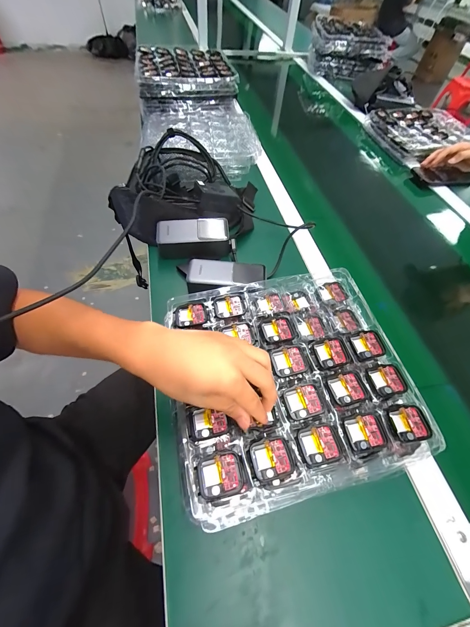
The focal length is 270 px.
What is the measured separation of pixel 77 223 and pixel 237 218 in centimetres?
162.4

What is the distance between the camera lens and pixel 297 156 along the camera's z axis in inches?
58.44

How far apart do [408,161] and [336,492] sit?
0.879 meters

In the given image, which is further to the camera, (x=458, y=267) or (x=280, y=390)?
(x=458, y=267)

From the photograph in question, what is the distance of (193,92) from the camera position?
2.510 feet

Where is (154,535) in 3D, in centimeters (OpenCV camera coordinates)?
(-25.3, 69.3, 83.3)

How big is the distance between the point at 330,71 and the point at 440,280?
98.9 centimetres

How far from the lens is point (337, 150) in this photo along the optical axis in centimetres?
140.0

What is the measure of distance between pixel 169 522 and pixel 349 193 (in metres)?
1.702

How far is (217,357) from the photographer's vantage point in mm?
247

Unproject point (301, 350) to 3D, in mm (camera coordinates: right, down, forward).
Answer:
(86, 47, 345)

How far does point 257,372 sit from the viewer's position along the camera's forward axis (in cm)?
26.9

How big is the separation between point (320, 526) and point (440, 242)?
156.9 centimetres

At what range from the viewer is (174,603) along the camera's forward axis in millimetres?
264

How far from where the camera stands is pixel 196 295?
0.388 m

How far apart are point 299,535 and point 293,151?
168.1 cm

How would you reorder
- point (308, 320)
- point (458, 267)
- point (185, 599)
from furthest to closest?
point (458, 267)
point (308, 320)
point (185, 599)

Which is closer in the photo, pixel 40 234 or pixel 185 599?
pixel 185 599

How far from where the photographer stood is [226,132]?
0.698 m

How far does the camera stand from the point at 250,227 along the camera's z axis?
56.2 centimetres

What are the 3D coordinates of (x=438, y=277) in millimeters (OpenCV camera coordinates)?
(759, -135, 995)

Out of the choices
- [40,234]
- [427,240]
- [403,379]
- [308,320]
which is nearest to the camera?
[403,379]

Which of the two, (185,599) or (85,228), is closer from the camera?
(185,599)
